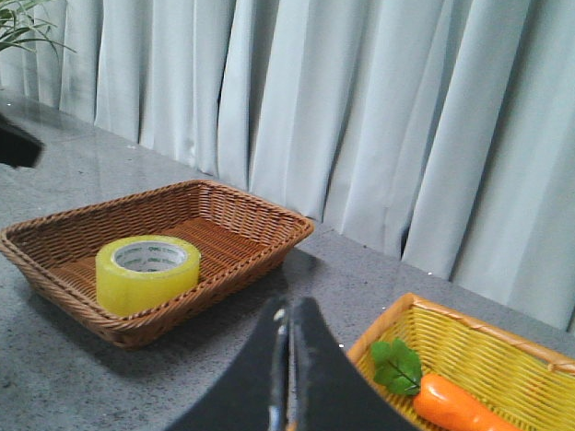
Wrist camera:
est. distance the spot at pixel (162,210) to the spot at pixel (358,323) (inches)	13
which nearer the spot at pixel (162,210) or the spot at pixel (86,214)	spot at pixel (86,214)
range to the spot at pixel (358,323) (inches)	22
distance camera to the spot at pixel (307,322) (inches)	4
